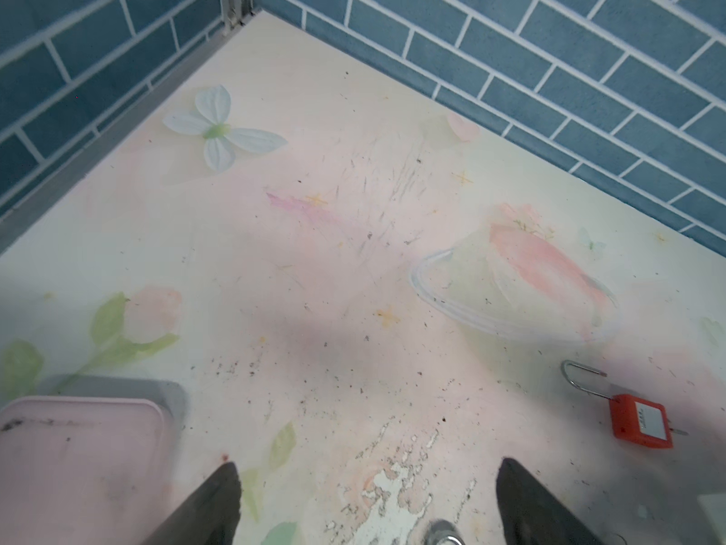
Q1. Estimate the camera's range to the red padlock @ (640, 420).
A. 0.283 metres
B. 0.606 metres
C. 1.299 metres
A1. A.

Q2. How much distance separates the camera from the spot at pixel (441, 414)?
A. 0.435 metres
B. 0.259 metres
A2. B.

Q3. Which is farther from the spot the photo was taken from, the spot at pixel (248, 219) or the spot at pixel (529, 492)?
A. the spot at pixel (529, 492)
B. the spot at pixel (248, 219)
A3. B.

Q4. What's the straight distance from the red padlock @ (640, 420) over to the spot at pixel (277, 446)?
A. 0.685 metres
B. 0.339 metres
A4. B.

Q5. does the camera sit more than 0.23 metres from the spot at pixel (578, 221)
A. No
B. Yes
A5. B.

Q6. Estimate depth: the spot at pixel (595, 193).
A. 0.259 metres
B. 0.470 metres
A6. B.

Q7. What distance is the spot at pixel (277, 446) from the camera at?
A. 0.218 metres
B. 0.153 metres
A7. A.

